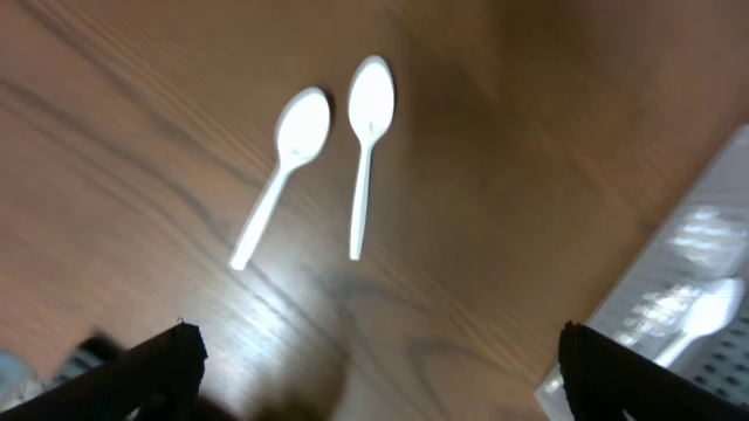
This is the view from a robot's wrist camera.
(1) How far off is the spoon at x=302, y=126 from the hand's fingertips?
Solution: 10.0 inches
